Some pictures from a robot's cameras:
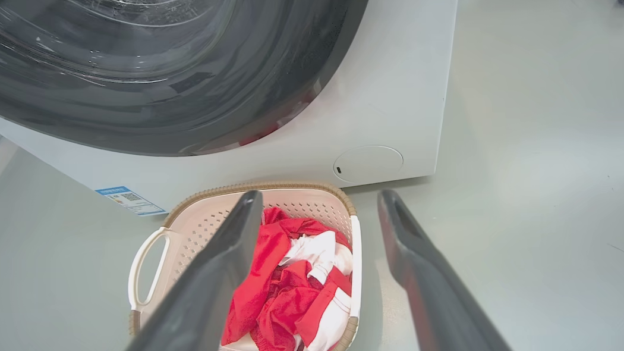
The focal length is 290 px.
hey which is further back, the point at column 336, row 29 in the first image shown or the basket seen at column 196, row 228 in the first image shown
The basket seen at column 196, row 228 in the first image shown.
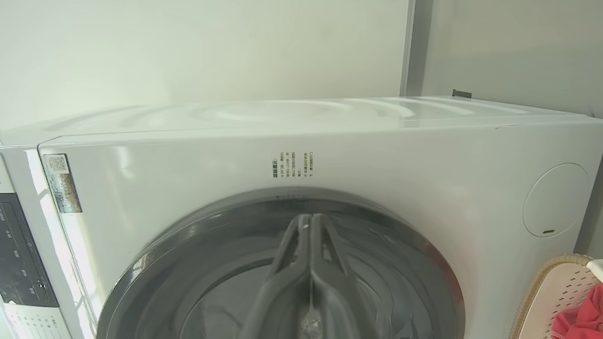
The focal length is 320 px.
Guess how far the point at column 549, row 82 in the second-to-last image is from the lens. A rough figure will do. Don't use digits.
Fifty-six centimetres.
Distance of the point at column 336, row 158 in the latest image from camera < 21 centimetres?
Nope.
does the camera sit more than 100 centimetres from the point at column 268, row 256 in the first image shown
Nope.
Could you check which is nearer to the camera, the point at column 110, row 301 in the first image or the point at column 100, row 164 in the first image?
The point at column 100, row 164 in the first image.
